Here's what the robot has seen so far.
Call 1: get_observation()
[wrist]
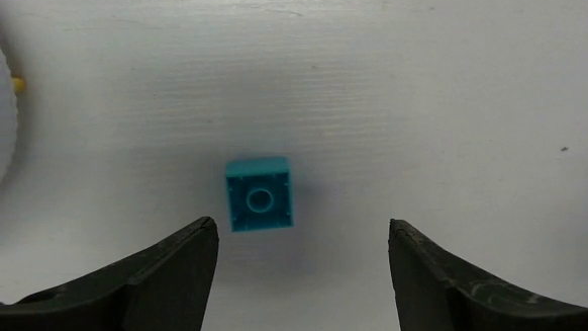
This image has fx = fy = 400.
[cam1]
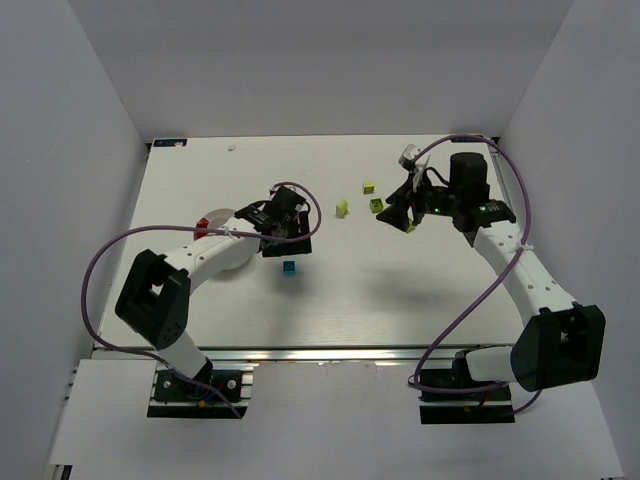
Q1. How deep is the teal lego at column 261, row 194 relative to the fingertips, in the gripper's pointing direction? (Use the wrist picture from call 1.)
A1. 41 millimeters.

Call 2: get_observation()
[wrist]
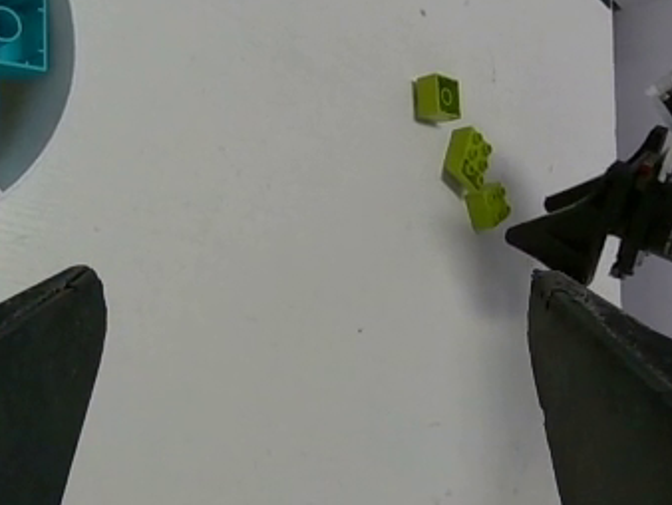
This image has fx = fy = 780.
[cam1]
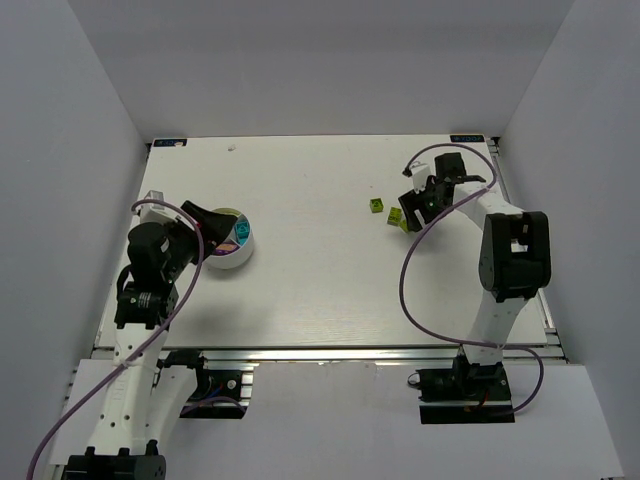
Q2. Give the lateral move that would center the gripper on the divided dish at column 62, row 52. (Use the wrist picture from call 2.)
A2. 101 millimeters to the left.

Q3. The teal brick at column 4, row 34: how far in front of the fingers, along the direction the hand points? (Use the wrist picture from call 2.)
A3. 149 millimeters.

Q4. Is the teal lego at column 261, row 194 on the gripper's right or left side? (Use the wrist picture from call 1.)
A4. Left.

